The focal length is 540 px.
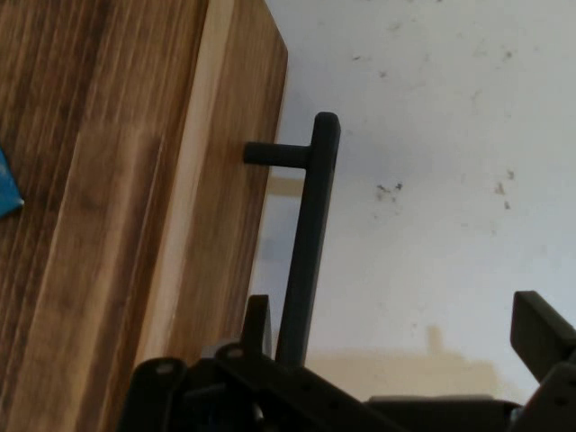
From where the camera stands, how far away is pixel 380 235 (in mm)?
368

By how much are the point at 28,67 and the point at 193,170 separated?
110 mm

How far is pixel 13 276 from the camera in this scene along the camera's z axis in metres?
0.271

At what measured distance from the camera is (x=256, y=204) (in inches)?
14.67

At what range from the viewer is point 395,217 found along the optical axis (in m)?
0.368

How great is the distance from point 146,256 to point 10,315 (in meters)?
0.073

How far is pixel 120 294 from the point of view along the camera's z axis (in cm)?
25.6

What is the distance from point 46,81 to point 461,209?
0.259m

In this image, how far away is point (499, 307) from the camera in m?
0.339

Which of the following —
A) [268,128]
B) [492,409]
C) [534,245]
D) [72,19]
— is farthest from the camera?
[268,128]

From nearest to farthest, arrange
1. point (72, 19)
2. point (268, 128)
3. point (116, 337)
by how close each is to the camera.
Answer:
point (116, 337) → point (72, 19) → point (268, 128)

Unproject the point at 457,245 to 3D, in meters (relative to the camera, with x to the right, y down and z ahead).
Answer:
(0.109, 0.019, 0.353)

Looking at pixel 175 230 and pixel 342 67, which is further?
pixel 342 67

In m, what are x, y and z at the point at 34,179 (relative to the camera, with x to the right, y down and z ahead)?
(-0.129, -0.018, 0.280)

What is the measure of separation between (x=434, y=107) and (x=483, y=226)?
8.9 cm

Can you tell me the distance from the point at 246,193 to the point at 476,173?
0.152 meters

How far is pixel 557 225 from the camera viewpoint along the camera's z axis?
0.341 metres

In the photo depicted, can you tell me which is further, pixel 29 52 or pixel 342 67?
pixel 342 67

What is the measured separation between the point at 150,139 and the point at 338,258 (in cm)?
15.9

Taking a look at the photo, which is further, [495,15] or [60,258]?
[495,15]

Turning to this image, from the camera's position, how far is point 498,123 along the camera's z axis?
1.193ft

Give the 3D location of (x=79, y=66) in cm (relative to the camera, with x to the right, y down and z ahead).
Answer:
(-11.0, -7.9, 29.0)

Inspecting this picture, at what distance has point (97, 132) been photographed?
0.908ft
